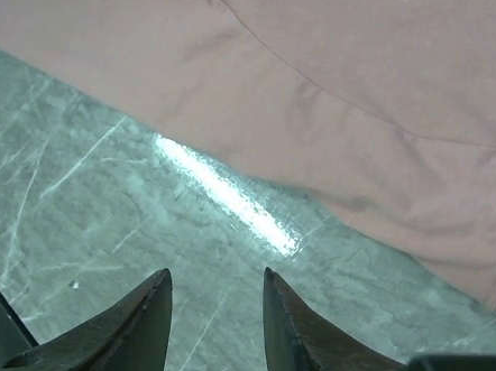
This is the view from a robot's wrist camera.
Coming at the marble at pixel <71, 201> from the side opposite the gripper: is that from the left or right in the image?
Left

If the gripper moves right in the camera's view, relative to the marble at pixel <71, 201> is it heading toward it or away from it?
Away from it

